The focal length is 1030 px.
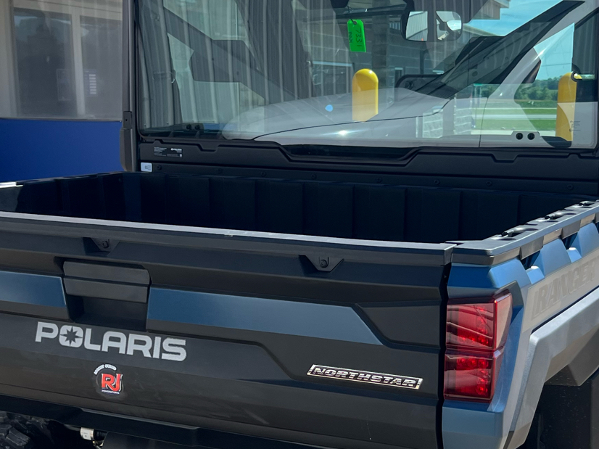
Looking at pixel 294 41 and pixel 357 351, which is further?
pixel 294 41

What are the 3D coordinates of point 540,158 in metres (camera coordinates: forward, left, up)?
(3.37, -0.79, 0.22)

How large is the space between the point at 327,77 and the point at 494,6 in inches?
25.4

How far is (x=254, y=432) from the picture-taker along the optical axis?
2458 millimetres

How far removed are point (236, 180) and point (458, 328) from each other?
5.84ft

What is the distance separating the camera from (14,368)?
2728mm

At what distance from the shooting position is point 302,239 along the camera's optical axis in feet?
7.67

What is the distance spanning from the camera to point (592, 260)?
2829 mm

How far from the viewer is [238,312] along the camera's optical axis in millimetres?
2417

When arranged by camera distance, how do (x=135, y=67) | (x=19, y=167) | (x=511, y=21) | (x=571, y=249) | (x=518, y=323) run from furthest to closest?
(x=19, y=167) → (x=135, y=67) → (x=511, y=21) → (x=571, y=249) → (x=518, y=323)

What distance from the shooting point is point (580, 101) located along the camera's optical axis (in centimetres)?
333

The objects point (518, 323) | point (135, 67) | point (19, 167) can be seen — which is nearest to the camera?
point (518, 323)

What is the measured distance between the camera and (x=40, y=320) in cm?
268

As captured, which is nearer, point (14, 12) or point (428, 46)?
point (428, 46)

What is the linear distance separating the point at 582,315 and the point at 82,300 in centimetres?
131

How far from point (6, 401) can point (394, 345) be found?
1.25m

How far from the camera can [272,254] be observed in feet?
7.76

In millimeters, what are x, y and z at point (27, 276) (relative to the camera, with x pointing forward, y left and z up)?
(2701, 706, -136)

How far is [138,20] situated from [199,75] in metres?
0.32

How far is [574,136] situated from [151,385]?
1.66 meters

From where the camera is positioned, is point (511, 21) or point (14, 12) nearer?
point (511, 21)

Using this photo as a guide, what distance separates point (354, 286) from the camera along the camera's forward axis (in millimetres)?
2271

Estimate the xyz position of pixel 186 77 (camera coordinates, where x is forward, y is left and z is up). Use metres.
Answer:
(3.94, 0.42, 0.55)
